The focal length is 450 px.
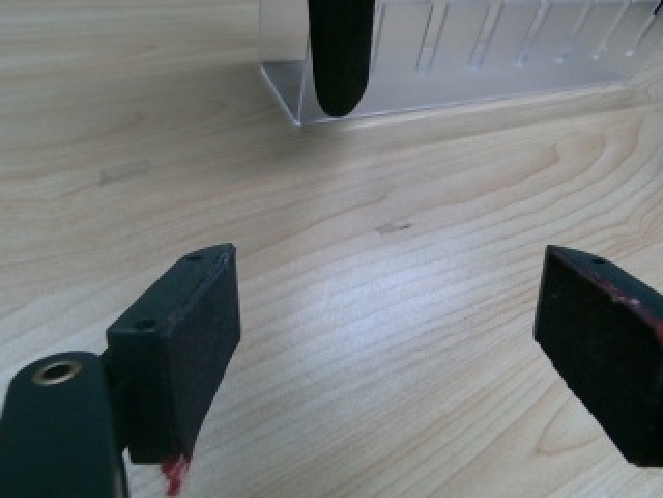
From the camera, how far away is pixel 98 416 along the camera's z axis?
0.056 m

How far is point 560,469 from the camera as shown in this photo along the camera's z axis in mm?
189

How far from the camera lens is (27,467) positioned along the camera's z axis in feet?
0.162

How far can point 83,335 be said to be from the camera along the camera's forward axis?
0.182 meters

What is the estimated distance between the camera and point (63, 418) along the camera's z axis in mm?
56

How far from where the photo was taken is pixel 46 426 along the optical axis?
2.16 inches
